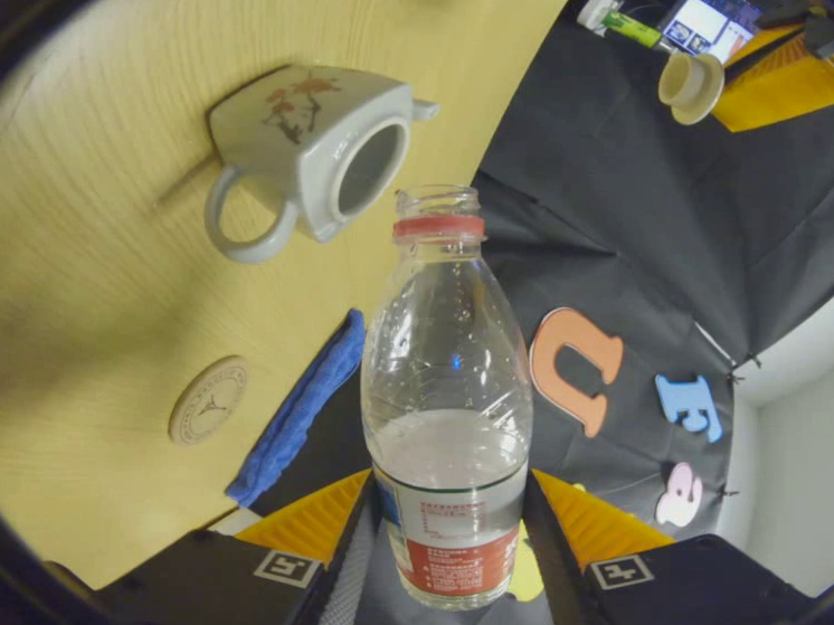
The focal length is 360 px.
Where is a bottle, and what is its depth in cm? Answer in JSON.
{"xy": [447, 405], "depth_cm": 9.7}
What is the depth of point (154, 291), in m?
0.112
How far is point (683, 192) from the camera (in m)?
0.917
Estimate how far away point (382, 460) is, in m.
0.102
